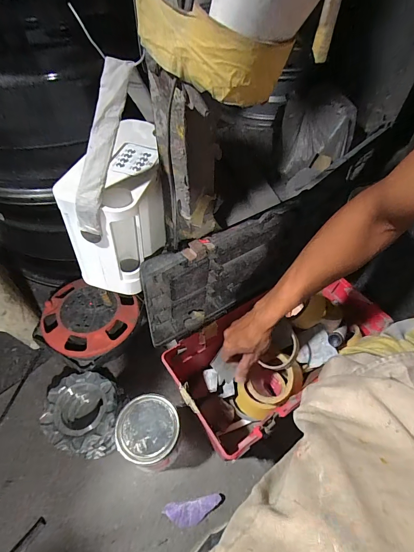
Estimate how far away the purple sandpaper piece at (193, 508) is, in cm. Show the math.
Edges: (162, 512), (224, 499)
Real size ≈ 10.8 cm
Size in the image = √((224 - 162)² + (512 - 499)²) = 63 px
Focal length ≈ 310 px
Distance = focal length · real size / size in the image = 310 · 10.8 / 63 = 53.1 cm
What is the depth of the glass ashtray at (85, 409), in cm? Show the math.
Edges: (88, 370), (87, 459)
Real size ≈ 17.1 cm
Size in the image = √((88 - 87)² + (459 - 370)²) = 89 px
Distance = focal length · real size / size in the image = 310 · 17.1 / 89 = 59.6 cm
